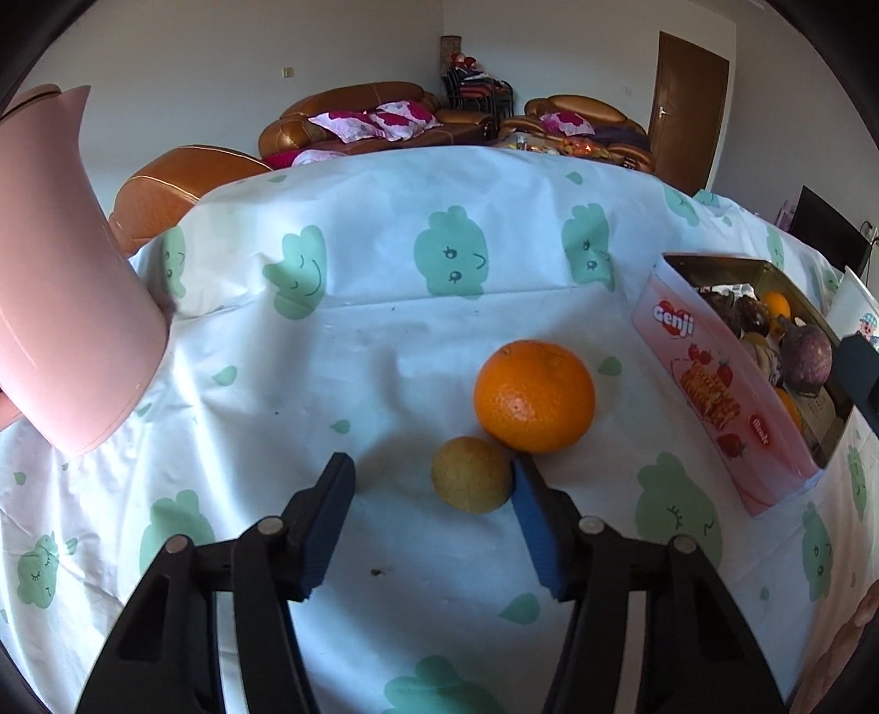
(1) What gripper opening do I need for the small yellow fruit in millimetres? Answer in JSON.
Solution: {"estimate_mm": 28}
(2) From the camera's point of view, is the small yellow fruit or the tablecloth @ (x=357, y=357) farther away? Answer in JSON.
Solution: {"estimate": "tablecloth"}
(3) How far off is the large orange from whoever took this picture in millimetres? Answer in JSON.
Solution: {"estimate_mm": 108}
